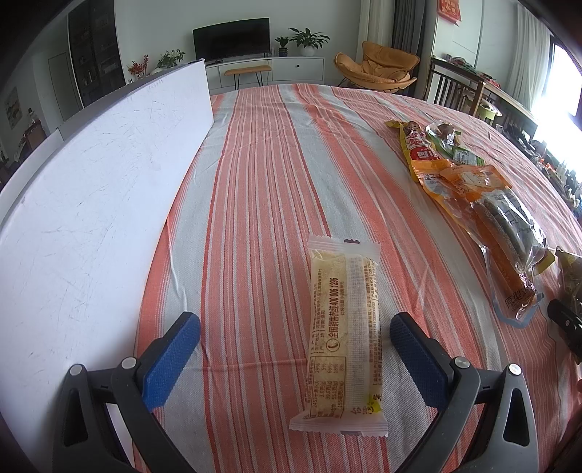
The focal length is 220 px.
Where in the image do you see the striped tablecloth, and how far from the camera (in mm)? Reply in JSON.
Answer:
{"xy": [255, 182], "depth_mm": 183}

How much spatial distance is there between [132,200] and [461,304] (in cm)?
21.8

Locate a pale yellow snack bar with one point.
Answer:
(344, 331)

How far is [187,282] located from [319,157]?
0.16 meters

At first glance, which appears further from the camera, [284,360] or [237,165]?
[237,165]

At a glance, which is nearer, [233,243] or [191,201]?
[233,243]

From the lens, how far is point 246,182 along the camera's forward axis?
18.3cm

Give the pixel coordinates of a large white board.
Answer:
[91, 189]

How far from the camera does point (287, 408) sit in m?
0.09

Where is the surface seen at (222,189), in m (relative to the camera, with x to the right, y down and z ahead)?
(-0.060, -0.052, 0.178)

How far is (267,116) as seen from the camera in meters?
0.28

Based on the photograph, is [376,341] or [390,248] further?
[390,248]

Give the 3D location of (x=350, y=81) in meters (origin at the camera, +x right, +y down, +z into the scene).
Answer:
(0.461, -1.384, 1.413)

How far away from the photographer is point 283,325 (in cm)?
11.2

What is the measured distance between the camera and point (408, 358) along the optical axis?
8.4 cm

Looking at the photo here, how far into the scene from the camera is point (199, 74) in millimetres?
187

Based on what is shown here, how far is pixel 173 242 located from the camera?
0.14 meters

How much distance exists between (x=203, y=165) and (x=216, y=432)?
0.22 m

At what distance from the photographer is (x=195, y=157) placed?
8.38 inches

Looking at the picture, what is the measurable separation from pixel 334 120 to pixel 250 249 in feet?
0.77
